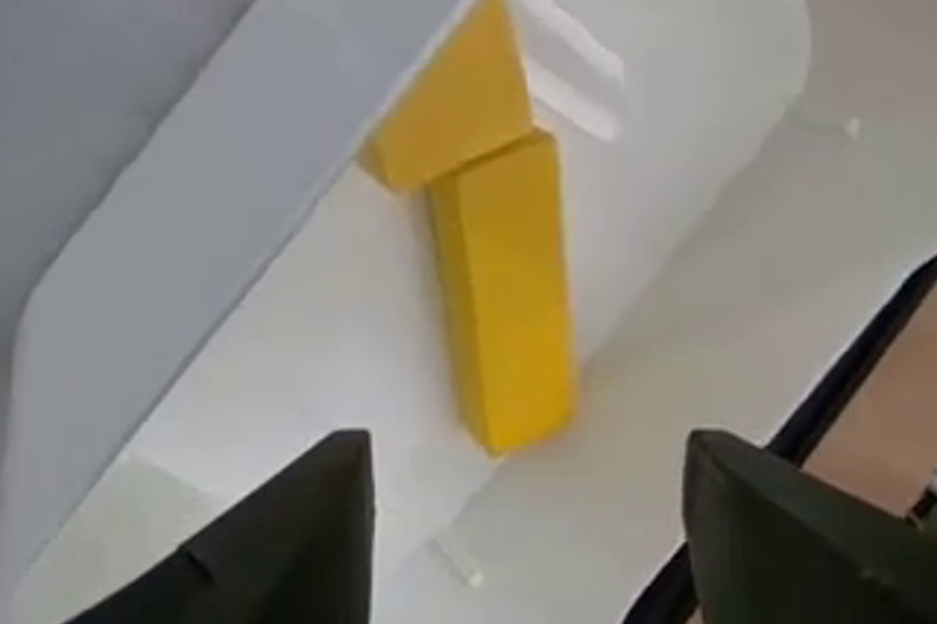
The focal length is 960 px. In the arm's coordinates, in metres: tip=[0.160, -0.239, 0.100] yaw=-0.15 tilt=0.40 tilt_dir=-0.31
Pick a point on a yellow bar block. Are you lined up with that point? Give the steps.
Yellow bar block: pixel (496, 200)
Spot straight below the gripper: (282, 208)
Error right in the picture ≈ 0.041 m
Error up in the picture ≈ 0.002 m
Picture right, in the arm's axes = (cos(yaw), sin(yaw)) = (cos(-0.15), sin(-0.15)) = (0.989, -0.149)
Picture up, in the arm's axes = (-sin(yaw), cos(yaw)) = (0.149, 0.989)
Move = error right × picture right + error up × picture up = 0.041 × (0.989, -0.149) + 0.002 × (0.149, 0.989) = (0.041, -0.004) m
Target = tip + move = (0.160, -0.239) + (0.041, -0.004) = (0.201, -0.243) m
Distance to move = √(0.041² + (-0.004)²) = 0.041 m
Lined up (within 0.02 m)? 0.041 ≥ 0.02, so no
